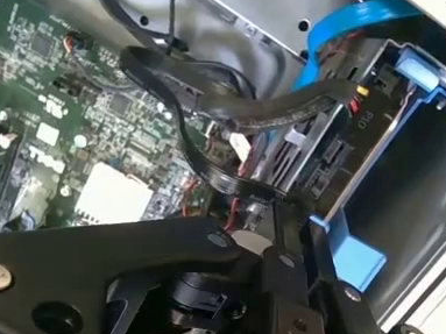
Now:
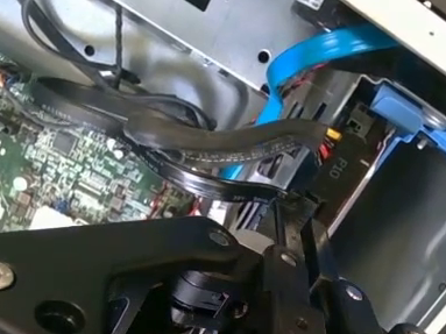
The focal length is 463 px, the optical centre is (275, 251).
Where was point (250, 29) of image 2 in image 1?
[293, 0]
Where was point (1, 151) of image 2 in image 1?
[64, 112]
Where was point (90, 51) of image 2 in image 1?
[144, 21]
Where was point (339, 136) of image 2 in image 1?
[367, 92]
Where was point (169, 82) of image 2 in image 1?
[214, 49]
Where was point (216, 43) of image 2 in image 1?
[261, 13]
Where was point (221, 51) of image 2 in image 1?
[266, 21]
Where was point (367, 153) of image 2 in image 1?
[391, 107]
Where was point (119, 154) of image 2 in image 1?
[168, 115]
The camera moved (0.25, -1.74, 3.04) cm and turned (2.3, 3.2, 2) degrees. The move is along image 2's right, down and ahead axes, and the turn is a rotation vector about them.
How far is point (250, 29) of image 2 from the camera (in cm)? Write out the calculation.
Same point in image 1: (293, 0)
Lens distortion: small
With the camera's turn undone = (293, 0) rotated by (-2.3, -3.2, -2) degrees = (259, 24)
Disparity in x = 259 − 250 = 9 px, too small to triangulate
Depth ≈ 18.7 cm
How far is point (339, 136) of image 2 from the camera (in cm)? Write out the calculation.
Same point in image 1: (367, 92)
Lens distortion: small
With the camera's turn undone = (367, 92) rotated by (-2.3, -3.2, -2) degrees = (334, 111)
Disparity in y = 111 − 136 = -25 px
Pixels from centre = 111 − 251 = -140 px
Depth = (focal length × move down − pixels from centre × move ahead) ÷ disparity = (463 × (-1.74) − (-140) × 3.04) ÷ (-25) = (-805.62 − (-425.6)) ÷ (-25) = -380.02 ÷ (-25) = 15.2 cm
